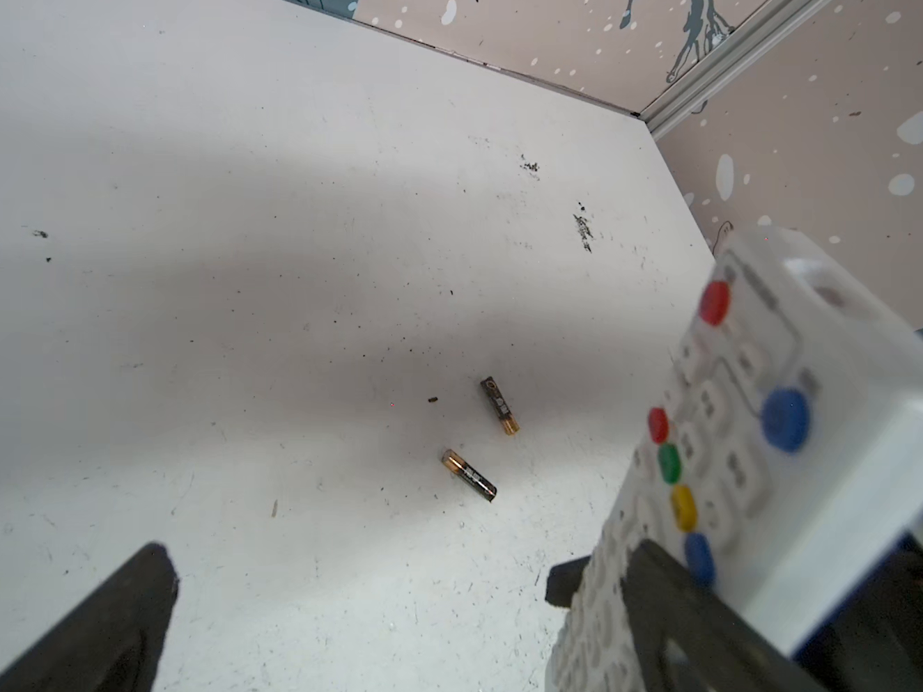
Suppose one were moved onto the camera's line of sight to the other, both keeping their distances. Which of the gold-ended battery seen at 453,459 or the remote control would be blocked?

the gold-ended battery

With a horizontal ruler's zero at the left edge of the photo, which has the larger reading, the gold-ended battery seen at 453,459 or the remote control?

the remote control

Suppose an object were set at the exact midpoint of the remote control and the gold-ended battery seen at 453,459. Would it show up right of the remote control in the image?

no

